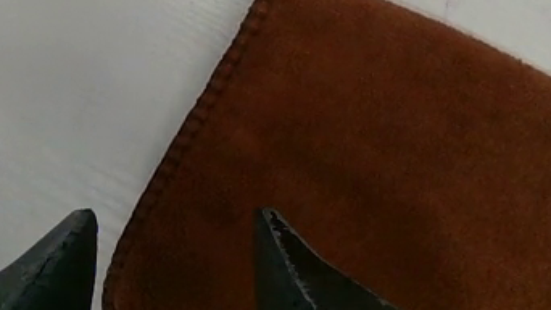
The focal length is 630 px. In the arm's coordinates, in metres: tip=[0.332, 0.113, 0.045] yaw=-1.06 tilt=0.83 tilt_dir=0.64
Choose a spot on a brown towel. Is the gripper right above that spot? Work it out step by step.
Brown towel: at (498, 202)
Where the gripper would land: (193, 199)
Error right in the image: about 0.083 m
Error up in the image: about 0.001 m
Image right, in the arm's axes = (cos(yaw), sin(yaw)) = (cos(-1.06), sin(-1.06)) = (0.489, -0.872)
Image up, in the arm's axes = (-sin(yaw), cos(yaw)) = (0.872, 0.489)
Move = error right * image right + error up * image up = 0.083 * (0.489, -0.872) + 0.001 * (0.872, 0.489) = (0.041, -0.072) m
Target = tip + move = (0.332, 0.113) + (0.041, -0.072) = (0.373, 0.041) m
Distance to move = sqrt(0.041^2 + (-0.072)^2) = 0.083 m
Lined up (within 0.02 m)? 0.083 >= 0.02, so no
